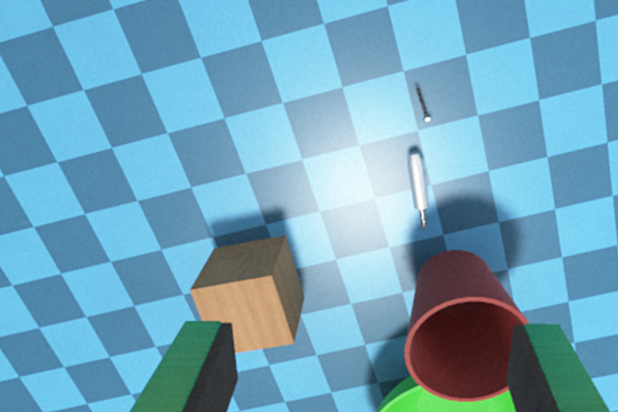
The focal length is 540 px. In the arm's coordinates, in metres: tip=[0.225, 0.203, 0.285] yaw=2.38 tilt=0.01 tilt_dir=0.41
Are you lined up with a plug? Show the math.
Plug: pixel (418, 185)
Going straight down, the gripper lands at: (378, 90)
Error right in the image: about 0.029 m
Error up in the image: about -0.064 m
Image right, in the arm's axes = (cos(yaw), sin(yaw)) = (cos(2.38), sin(2.38)) = (-0.724, 0.690)
Image up, in the arm's axes = (-sin(yaw), cos(yaw)) = (-0.690, -0.724)
Move = error right * image right + error up * image up = 0.029 * (-0.724, 0.690) + (-0.064) * (-0.690, -0.724) = (0.023, 0.066) m
Target = tip + move = (0.225, 0.203) + (0.023, 0.066) = (0.248, 0.269) m
Length of the move = sqrt(0.023^2 + 0.066^2) = 0.070 m
Lined up (within 0.02 m)? 0.070 >= 0.02, so no
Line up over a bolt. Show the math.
Bolt: pixel (422, 104)
Going straight down, the gripper lands at: (378, 90)
Error right in the image: about 0.030 m
Error up in the image: about -0.007 m
Image right, in the arm's axes = (cos(yaw), sin(yaw)) = (cos(2.38), sin(2.38)) = (-0.724, 0.690)
Image up, in the arm's axes = (-sin(yaw), cos(yaw)) = (-0.690, -0.724)
Move = error right * image right + error up * image up = 0.030 * (-0.724, 0.690) + (-0.007) * (-0.690, -0.724) = (-0.017, 0.026) m
Target = tip + move = (0.225, 0.203) + (-0.017, 0.026) = (0.208, 0.229) m
Length of the move = sqrt((-0.017)^2 + 0.026^2) = 0.031 m
Already lined up (within 0.02 m)? 0.031 >= 0.02, so no
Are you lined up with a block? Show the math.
Block: pixel (252, 293)
Going straight down, the gripper lands at: (378, 90)
Error right in the image: about -0.082 m
Error up in the image: about -0.124 m
Image right, in the arm's axes = (cos(yaw), sin(yaw)) = (cos(2.38), sin(2.38)) = (-0.724, 0.690)
Image up, in the arm's axes = (-sin(yaw), cos(yaw)) = (-0.690, -0.724)
Move = error right * image right + error up * image up = -0.082 * (-0.724, 0.690) + (-0.124) * (-0.690, -0.724) = (0.145, 0.033) m
Target = tip + move = (0.225, 0.203) + (0.145, 0.033) = (0.370, 0.236) m
Length of the move = sqrt(0.145^2 + 0.033^2) = 0.149 m
Lined up (within 0.02 m)? 0.149 >= 0.02, so no
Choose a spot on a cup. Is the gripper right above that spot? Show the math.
Cup: pixel (460, 332)
Going straight down, the gripper lands at: (378, 90)
Error right in the image: about 0.066 m
Error up in the image: about -0.180 m
Image right, in the arm's axes = (cos(yaw), sin(yaw)) = (cos(2.38), sin(2.38)) = (-0.724, 0.690)
Image up, in the arm's axes = (-sin(yaw), cos(yaw)) = (-0.690, -0.724)
Move = error right * image right + error up * image up = 0.066 * (-0.724, 0.690) + (-0.180) * (-0.690, -0.724) = (0.076, 0.176) m
Target = tip + move = (0.225, 0.203) + (0.076, 0.176) = (0.301, 0.379) m
Length of the move = sqrt(0.076^2 + 0.176^2) = 0.192 m
Lined up (within 0.02 m)? 0.192 >= 0.02, so no
